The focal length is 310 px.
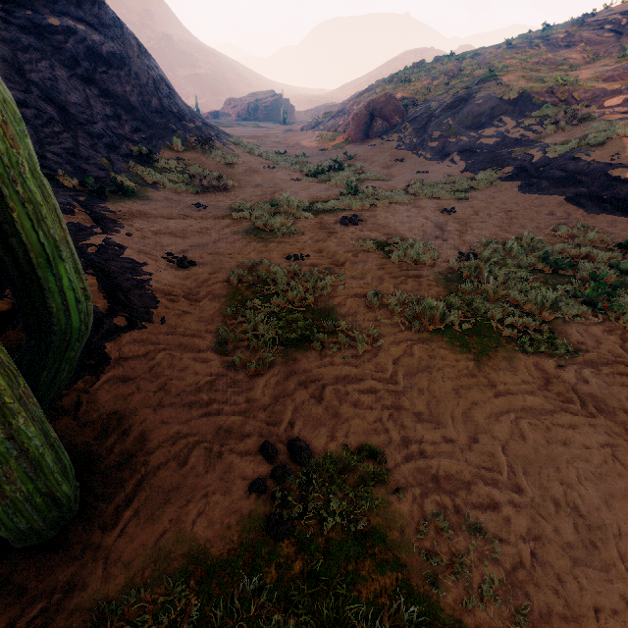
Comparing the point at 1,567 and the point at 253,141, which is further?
the point at 253,141

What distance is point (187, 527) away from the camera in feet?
7.35

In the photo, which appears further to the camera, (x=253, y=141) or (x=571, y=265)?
(x=253, y=141)

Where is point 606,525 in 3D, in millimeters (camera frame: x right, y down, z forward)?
(2204, 1592, 2363)

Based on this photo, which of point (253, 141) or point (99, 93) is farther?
point (253, 141)

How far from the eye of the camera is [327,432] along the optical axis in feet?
9.86

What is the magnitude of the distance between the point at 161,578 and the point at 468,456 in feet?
8.26

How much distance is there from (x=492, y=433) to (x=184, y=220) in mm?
7933

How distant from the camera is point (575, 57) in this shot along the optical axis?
65.7 feet

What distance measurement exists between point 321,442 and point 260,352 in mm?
1397

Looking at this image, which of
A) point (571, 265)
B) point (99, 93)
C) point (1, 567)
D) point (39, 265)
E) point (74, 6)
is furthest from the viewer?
point (74, 6)

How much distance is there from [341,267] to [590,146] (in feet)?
34.6

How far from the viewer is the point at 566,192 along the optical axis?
31.0 ft

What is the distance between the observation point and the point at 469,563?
209cm

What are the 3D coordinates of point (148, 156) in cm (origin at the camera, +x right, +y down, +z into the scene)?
(-571, -543, 1084)

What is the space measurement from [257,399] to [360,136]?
2187 centimetres

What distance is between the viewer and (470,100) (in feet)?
57.2

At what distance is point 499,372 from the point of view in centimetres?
373

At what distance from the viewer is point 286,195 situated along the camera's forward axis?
941cm

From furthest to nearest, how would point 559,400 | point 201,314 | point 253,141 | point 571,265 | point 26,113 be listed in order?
point 253,141 > point 26,113 > point 571,265 > point 201,314 > point 559,400

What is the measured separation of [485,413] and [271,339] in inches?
99.0

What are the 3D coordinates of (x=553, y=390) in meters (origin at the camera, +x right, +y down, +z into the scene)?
(2.68, 0.85, 3.51)

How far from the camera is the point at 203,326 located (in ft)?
14.2
